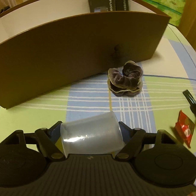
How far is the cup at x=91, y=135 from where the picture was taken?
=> I'd estimate 0.119 m.
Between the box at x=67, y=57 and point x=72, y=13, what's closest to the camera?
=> Going with the box at x=67, y=57.
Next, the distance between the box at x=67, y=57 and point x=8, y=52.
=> Somewhere around 0.075 m.
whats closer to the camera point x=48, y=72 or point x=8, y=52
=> The closer one is point x=8, y=52.
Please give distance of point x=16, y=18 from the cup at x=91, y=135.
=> About 0.355 m.
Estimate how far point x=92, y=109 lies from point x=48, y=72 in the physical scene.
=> They're about 0.087 m apart.
